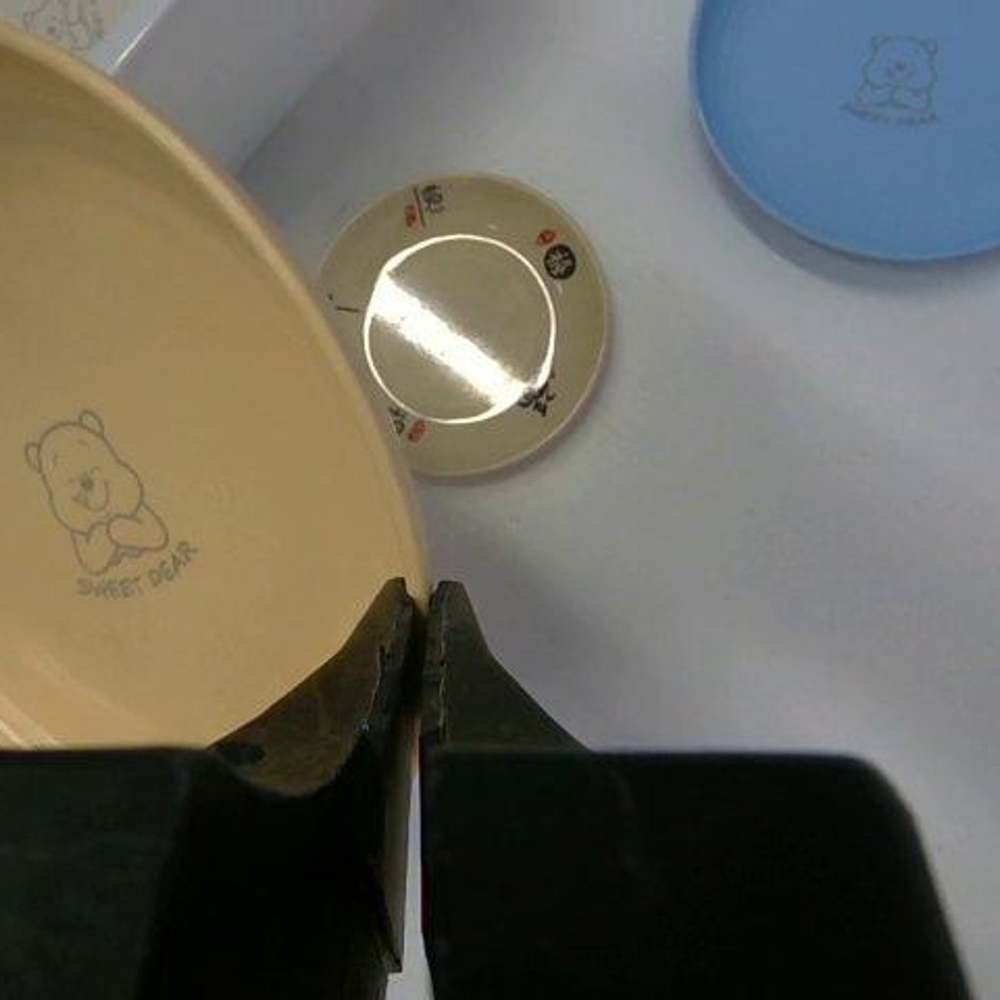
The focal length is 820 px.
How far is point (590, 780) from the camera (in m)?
0.03
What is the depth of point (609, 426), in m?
0.40
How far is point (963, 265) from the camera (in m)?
0.38
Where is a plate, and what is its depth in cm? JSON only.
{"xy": [467, 296], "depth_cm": 41.3}
